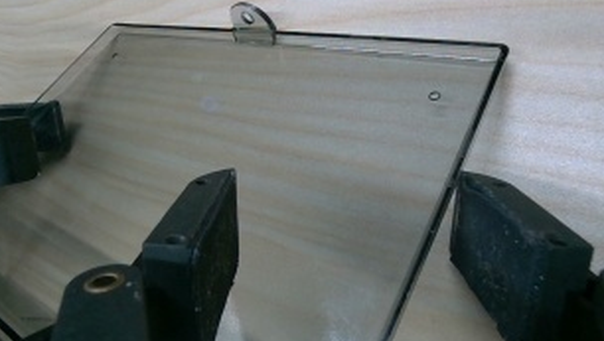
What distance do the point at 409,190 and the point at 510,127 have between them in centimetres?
3.0

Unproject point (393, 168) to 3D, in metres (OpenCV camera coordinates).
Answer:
(0.026, -0.001, 0.121)

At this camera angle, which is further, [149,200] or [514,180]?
[149,200]

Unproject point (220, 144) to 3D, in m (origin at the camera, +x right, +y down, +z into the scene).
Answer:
(-0.030, -0.009, 0.157)

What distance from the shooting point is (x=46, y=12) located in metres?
0.261

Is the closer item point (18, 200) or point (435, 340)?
point (435, 340)

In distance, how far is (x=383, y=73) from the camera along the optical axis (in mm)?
132

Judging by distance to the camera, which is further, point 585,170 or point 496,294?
point 585,170

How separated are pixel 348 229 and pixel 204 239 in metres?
0.064

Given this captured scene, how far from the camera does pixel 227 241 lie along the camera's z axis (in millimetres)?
80

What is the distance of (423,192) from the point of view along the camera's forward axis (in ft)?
0.378

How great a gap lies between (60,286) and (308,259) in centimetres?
11.6

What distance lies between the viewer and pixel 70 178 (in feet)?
0.644

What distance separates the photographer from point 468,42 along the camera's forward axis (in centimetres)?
12.2

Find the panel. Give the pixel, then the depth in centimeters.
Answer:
[287,117], 14.6 centimeters

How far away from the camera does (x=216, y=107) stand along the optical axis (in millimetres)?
164

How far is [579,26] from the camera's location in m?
0.108

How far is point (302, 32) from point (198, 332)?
11.7 cm
